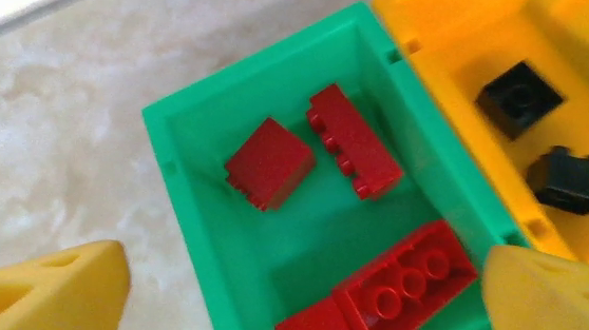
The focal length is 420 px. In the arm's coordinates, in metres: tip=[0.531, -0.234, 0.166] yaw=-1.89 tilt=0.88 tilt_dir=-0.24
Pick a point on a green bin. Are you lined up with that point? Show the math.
Green bin: pixel (309, 243)
Spot straight below the gripper: (332, 284)
Offset right in the picture ≈ -0.013 m
Offset up in the picture ≈ 0.022 m
Picture right, in the arm's axes = (cos(yaw), sin(yaw)) = (cos(-1.89), sin(-1.89)) = (-0.314, -0.949)
Picture up, in the arm's axes = (-sin(yaw), cos(yaw)) = (0.949, -0.314)
Move = offset right · picture right + offset up · picture up = -0.013 · (-0.314, -0.949) + 0.022 · (0.949, -0.314) = (0.025, 0.005) m
New position = tip + move = (0.531, -0.234) + (0.025, 0.005) = (0.556, -0.229) m
Distance to move = √(0.025² + 0.005²) = 0.025 m
Lined up (within 0.02 m)? 0.025 ≥ 0.02, so no
